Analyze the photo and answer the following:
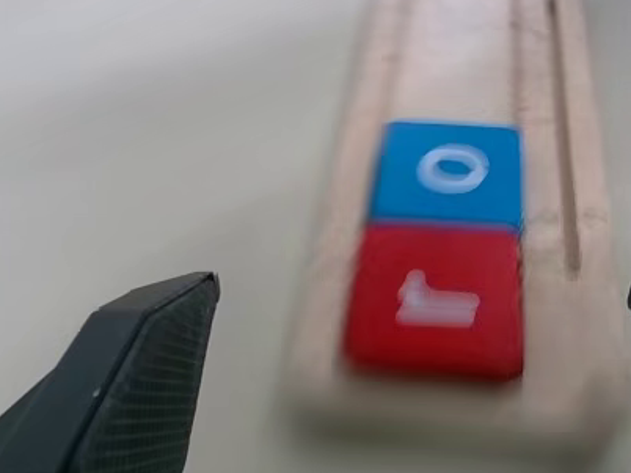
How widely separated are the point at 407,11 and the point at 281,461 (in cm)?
12.6

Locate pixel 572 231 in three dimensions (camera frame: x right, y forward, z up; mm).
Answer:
(49, 115, 1)

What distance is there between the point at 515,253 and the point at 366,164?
4.1 centimetres

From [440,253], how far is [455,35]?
0.082 meters

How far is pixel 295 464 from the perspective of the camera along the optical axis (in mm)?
102

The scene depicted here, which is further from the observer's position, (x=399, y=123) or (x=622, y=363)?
(x=399, y=123)

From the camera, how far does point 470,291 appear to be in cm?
9.9

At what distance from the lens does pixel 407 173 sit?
0.120 meters

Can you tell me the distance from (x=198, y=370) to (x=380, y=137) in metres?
0.066

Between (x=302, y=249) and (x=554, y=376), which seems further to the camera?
(x=302, y=249)

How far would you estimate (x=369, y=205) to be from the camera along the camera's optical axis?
0.410ft

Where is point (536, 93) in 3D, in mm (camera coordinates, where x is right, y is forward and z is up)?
(52, 143, 34)

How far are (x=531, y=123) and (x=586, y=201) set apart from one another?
0.025 metres

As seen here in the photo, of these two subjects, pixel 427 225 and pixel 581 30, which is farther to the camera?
pixel 581 30

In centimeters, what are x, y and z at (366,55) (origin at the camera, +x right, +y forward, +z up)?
(1.4, 16.3, 4.7)

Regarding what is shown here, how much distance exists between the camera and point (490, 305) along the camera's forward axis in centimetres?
9.7

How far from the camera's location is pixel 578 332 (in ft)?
0.328

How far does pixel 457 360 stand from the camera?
3.64 inches

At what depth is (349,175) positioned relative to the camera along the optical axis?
13.1 centimetres

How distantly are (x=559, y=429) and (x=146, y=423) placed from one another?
0.063 meters

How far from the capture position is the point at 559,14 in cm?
16.3
